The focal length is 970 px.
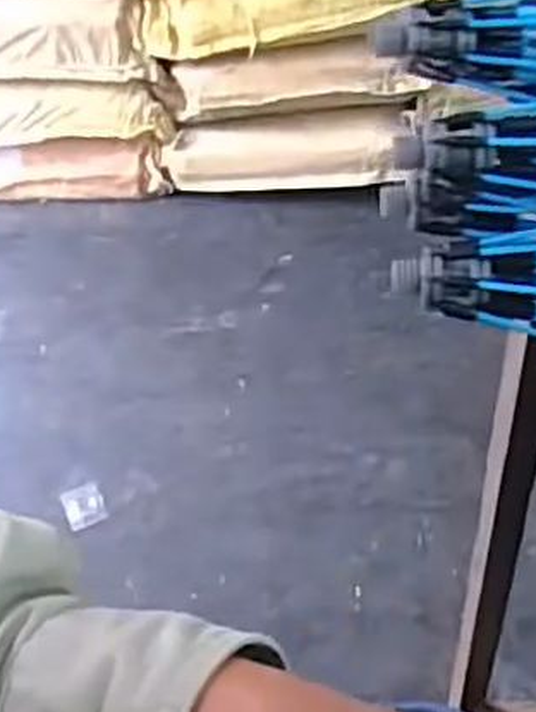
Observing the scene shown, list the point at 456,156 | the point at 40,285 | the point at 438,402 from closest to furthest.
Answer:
1. the point at 456,156
2. the point at 438,402
3. the point at 40,285

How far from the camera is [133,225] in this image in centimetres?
152.7

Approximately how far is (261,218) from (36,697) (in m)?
1.270

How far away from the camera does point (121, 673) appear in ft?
0.865

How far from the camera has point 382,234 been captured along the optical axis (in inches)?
58.16

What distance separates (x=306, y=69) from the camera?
4.656ft

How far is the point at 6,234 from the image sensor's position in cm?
152.4

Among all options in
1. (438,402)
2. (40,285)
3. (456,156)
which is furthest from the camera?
(40,285)

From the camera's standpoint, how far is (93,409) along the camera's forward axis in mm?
1325

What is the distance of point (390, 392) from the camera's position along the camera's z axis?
129.6cm

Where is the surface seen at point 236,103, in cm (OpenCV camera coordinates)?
(-4.9, -38.5, 146.0)

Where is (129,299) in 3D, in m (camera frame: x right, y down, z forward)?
(-0.202, -0.086, 1.454)

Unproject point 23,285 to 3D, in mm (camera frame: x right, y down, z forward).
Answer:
(-361, -108, 1479)

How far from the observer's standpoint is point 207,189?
5.051 feet

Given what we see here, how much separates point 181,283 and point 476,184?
112.6cm

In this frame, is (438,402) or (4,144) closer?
(438,402)

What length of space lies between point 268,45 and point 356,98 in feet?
0.506

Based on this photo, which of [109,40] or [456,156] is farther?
[109,40]

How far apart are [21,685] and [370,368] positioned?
1061mm

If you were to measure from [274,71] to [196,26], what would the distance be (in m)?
0.130

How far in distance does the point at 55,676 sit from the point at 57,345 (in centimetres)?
112.1

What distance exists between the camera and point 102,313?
4.760ft
